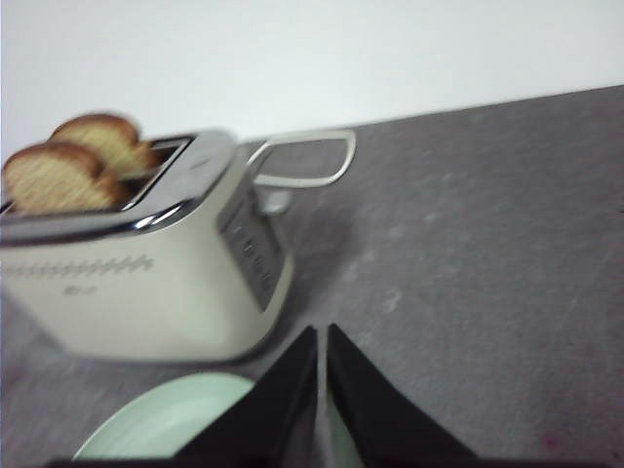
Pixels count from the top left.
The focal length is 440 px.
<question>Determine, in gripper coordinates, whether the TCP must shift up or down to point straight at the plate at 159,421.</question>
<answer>down</answer>
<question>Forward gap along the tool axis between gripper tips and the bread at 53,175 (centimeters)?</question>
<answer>24.2 cm</answer>
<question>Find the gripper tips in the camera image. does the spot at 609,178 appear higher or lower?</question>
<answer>higher</answer>
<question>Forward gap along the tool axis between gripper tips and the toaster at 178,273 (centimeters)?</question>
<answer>19.7 cm</answer>
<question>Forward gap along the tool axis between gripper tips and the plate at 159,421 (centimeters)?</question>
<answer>19.0 cm</answer>
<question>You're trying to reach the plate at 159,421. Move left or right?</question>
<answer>left</answer>
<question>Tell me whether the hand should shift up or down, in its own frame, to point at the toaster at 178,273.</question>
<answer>down</answer>
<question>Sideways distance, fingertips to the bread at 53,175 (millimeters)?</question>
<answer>left 213 mm</answer>
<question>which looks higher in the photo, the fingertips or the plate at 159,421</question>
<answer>the fingertips</answer>
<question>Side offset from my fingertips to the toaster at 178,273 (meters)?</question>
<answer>left 0.108 m</answer>
